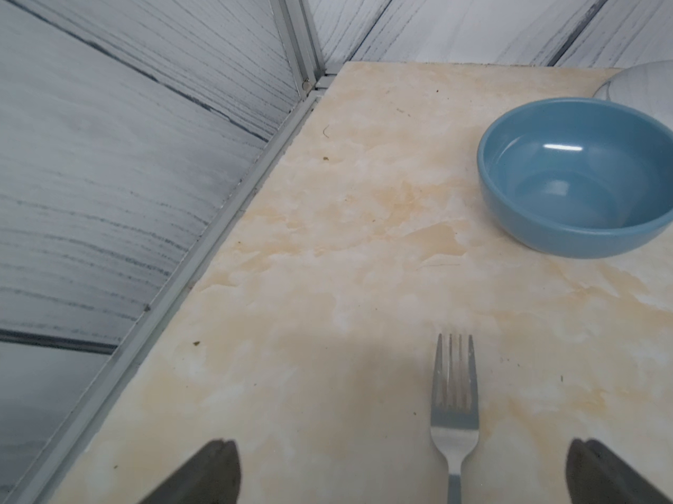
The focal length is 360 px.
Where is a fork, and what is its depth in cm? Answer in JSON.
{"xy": [453, 408], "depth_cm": 17.3}
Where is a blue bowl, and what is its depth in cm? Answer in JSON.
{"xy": [586, 176], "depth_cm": 24.2}
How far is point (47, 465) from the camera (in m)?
0.212
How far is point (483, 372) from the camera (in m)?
0.185
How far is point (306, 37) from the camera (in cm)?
39.9
